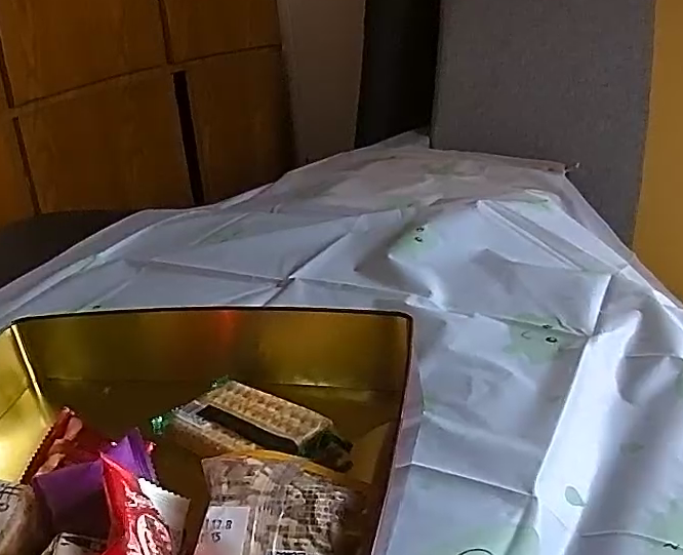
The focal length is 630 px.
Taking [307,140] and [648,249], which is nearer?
[648,249]

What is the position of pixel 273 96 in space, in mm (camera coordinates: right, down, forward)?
(-157, -455, 1520)

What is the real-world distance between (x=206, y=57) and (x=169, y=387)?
1091 mm

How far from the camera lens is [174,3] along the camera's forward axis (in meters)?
1.20

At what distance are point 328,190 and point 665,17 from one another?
0.63 metres

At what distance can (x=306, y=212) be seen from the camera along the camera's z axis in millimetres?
693

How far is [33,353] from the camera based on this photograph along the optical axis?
404mm

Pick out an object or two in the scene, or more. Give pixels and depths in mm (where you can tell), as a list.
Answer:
- wafer pack (257, 412): 316 mm
- clear cookie bag (278, 536)
- gold metal tin (201, 341): 382 mm

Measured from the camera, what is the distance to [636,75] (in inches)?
35.44

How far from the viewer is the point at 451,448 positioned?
1.019ft

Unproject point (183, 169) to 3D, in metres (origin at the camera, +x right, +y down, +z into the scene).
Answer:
(-0.324, -0.239, 1.300)

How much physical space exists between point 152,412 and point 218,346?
0.06 m

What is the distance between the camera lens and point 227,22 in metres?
1.34

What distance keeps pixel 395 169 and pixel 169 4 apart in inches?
26.42

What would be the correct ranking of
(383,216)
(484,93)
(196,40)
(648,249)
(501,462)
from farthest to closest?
(196,40)
(484,93)
(648,249)
(383,216)
(501,462)

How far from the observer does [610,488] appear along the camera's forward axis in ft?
0.94

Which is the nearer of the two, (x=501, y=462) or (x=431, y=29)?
(x=501, y=462)

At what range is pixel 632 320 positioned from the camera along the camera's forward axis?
43.1 centimetres
